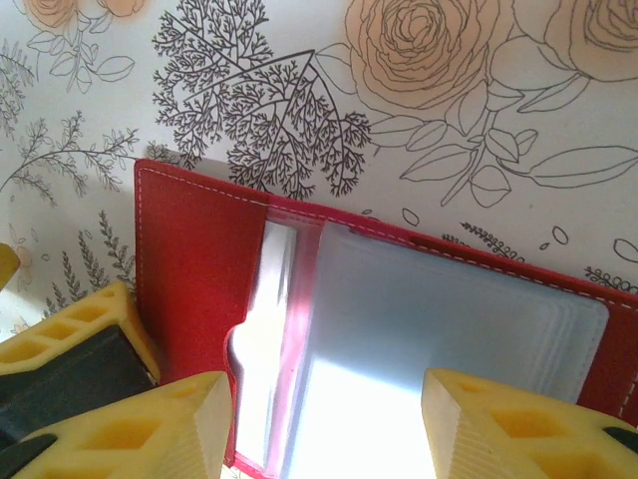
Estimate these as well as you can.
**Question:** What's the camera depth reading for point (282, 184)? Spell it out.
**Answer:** Twelve centimetres.

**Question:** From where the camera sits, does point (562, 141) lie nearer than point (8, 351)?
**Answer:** Yes.

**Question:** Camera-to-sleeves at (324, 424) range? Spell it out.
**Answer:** Twelve centimetres.

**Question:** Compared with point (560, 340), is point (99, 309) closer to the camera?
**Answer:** No.

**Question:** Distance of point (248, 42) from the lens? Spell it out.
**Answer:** Eleven centimetres.

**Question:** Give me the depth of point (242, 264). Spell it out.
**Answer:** Thirteen centimetres.

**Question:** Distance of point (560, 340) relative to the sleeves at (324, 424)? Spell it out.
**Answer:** Seven centimetres.

